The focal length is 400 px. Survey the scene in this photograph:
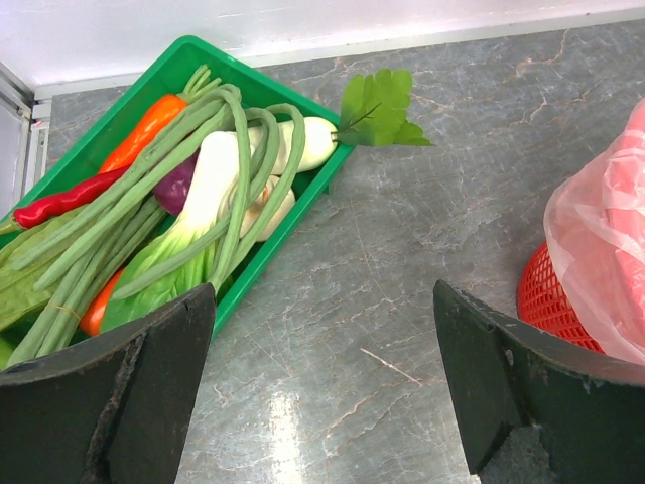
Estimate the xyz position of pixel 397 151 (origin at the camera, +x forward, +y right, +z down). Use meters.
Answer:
(0.466, 0.081, -0.108)

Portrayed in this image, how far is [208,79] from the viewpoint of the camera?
18.34 inches

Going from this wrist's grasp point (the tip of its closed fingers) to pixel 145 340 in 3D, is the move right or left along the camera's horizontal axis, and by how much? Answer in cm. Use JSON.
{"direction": "left", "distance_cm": 4.1}

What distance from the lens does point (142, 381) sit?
0.298ft

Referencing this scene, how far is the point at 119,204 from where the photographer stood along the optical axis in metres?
0.35

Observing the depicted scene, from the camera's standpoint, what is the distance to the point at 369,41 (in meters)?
0.52

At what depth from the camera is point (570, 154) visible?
459 mm

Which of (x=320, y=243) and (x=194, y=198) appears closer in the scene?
(x=194, y=198)

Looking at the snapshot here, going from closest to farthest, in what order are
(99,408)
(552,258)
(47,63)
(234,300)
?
1. (99,408)
2. (552,258)
3. (234,300)
4. (47,63)

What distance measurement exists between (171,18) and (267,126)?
222 mm

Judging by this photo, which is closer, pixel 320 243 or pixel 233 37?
pixel 320 243

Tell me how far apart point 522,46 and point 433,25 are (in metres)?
0.12

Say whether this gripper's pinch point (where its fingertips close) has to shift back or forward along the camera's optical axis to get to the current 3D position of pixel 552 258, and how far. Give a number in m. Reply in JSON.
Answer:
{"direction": "forward", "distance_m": 0.084}

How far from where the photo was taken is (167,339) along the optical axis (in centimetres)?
10.5

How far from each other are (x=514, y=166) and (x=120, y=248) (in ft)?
1.44

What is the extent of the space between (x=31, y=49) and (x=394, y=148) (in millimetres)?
464

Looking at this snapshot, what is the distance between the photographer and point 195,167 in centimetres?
38.8

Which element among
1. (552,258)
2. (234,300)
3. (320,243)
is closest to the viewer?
(552,258)

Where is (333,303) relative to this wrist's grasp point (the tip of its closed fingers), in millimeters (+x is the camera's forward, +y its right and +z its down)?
(264, 7, 43)

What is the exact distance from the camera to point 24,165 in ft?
1.64

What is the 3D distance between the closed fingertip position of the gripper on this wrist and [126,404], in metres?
0.08

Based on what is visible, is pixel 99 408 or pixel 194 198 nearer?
pixel 99 408

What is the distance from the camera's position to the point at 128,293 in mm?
330

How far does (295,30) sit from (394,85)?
24.5cm

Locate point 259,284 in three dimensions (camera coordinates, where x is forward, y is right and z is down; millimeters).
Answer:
(421, -74, 45)

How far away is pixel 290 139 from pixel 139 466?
336 mm

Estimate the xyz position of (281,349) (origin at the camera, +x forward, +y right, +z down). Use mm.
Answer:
(400, -48, 108)
